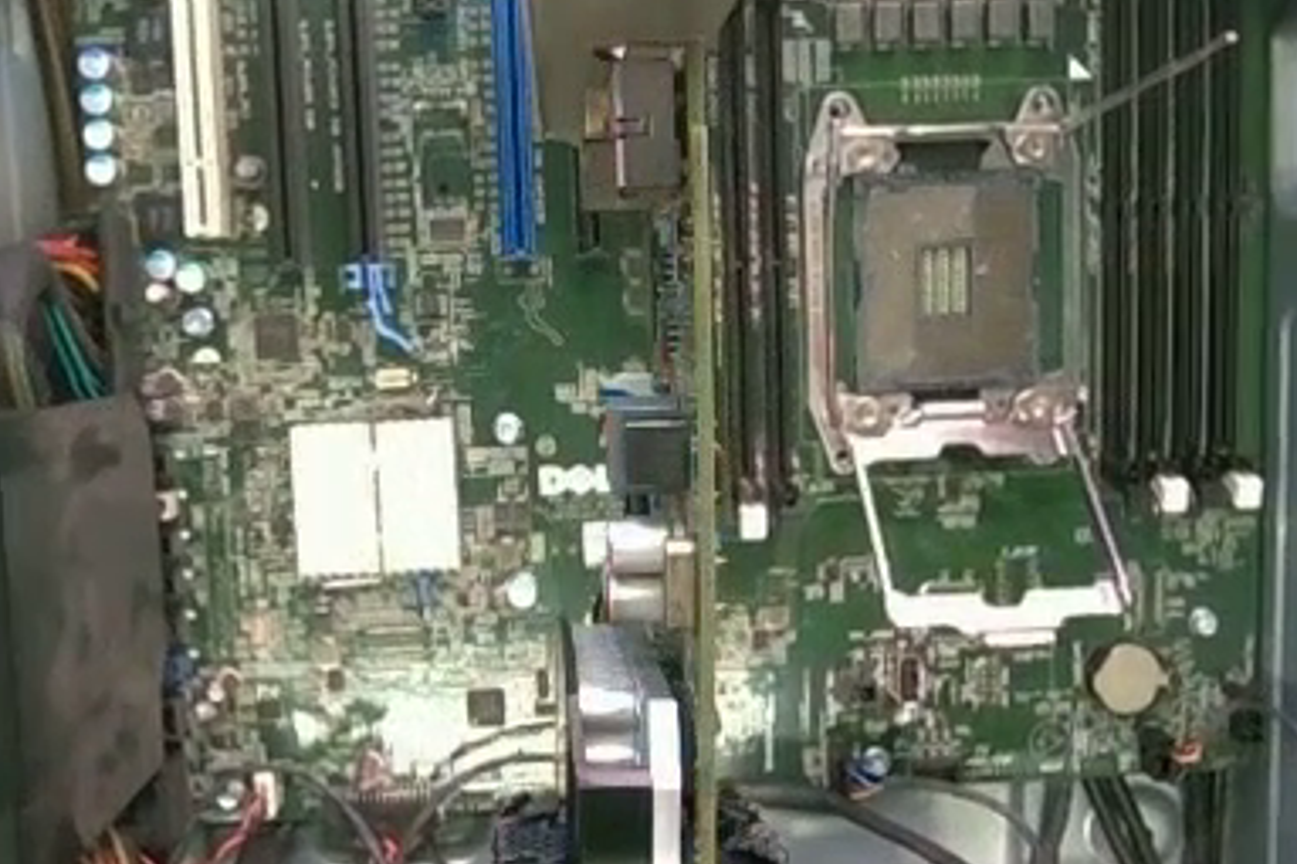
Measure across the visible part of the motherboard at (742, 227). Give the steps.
True size ≈ 31.1 cm
Edge pixels: (106, 247), (1260, 212)
Size in pixels = sqrt((1260 - 106)^2 + (247 - 212)^2) = 1155 px
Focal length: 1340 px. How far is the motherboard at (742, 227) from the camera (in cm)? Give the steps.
Depth = focal length * true size / size in pixels = 1340 * 31.1 / 1155 = 36.1 cm
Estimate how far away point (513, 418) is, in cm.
36.3
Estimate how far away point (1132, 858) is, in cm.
39.9
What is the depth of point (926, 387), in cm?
36.6
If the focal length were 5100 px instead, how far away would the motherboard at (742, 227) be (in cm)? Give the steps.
Depth = focal length * true size / size in pixels = 5100 * 31.1 / 1155 = 137.3 cm
